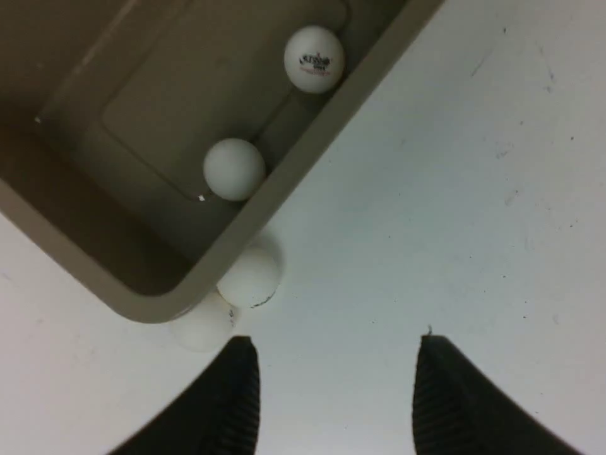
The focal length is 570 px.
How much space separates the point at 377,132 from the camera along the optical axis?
1.276ft

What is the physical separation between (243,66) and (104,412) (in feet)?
0.837

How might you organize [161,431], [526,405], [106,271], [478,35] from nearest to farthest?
[161,431] < [106,271] < [526,405] < [478,35]

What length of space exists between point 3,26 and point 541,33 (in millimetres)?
341

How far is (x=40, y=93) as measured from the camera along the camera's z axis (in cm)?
39.5

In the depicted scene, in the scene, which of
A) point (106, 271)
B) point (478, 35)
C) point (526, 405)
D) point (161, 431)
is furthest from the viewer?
point (478, 35)

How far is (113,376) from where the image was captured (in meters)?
0.389

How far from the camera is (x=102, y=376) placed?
1.279 ft

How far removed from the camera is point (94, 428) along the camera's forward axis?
0.385 m

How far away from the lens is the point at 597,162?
1.201 ft

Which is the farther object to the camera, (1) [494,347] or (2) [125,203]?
(2) [125,203]

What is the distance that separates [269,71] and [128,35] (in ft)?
0.346

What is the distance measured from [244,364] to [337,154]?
0.986ft

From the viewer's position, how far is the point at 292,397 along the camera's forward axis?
369mm

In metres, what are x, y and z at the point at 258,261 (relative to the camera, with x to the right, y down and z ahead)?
(-0.028, 0.021, 0.355)

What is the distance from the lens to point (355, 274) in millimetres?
376

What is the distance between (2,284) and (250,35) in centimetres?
24.8

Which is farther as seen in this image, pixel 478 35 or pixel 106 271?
pixel 478 35

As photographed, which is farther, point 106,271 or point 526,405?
point 526,405

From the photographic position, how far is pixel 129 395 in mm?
385

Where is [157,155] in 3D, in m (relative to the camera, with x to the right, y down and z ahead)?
(-0.103, -0.051, 0.409)

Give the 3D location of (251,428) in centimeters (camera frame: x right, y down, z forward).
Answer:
(-0.9, 3.7, 10.5)

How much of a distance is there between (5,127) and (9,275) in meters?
0.105
